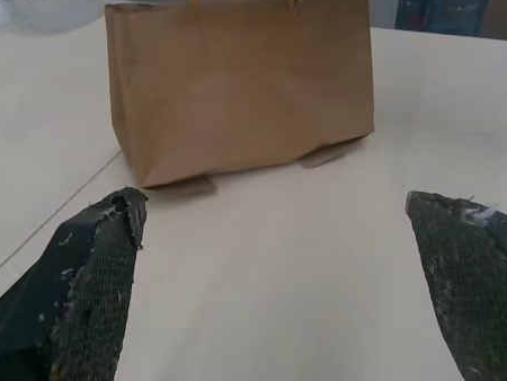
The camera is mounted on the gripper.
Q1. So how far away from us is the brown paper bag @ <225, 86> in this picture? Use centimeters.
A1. 33.7 centimeters

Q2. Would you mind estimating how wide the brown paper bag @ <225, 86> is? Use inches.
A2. 5.0 inches

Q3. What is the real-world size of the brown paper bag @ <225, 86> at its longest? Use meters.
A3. 0.202 meters

